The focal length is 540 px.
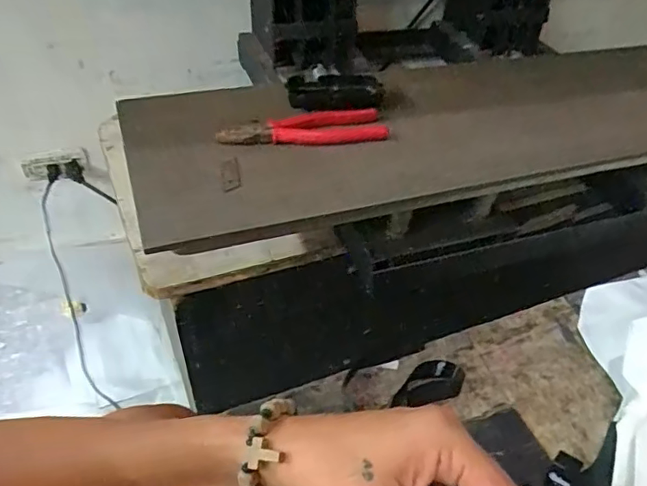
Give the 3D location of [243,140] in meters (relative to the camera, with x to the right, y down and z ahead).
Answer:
(-0.081, -0.106, 0.579)

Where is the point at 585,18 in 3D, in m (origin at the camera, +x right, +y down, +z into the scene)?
(0.663, -0.564, 1.345)

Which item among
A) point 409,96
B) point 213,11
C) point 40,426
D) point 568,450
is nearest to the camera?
point 40,426

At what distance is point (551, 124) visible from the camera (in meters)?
0.622

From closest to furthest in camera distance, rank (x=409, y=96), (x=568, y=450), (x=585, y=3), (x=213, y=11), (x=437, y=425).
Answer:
(x=437, y=425) → (x=568, y=450) → (x=409, y=96) → (x=213, y=11) → (x=585, y=3)

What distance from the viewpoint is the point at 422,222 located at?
2.008ft

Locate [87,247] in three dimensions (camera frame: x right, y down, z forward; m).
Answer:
(-0.506, 0.011, 1.217)

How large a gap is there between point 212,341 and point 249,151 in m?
0.251

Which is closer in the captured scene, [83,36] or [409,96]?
[409,96]

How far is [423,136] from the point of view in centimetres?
61.9

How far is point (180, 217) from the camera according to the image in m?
0.504

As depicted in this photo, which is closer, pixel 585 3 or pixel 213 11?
pixel 213 11

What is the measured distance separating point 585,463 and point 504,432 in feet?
0.269

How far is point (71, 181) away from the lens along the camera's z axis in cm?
109.7

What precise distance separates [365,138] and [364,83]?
0.087 metres

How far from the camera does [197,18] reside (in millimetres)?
967

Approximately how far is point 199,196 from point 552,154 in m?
0.383

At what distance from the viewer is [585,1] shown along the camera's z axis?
1.258 metres

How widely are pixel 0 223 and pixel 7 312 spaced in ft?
0.800

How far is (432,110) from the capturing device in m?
0.666

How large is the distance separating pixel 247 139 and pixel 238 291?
18.7cm

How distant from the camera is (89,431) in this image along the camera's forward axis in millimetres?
334

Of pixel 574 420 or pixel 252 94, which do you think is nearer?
pixel 574 420
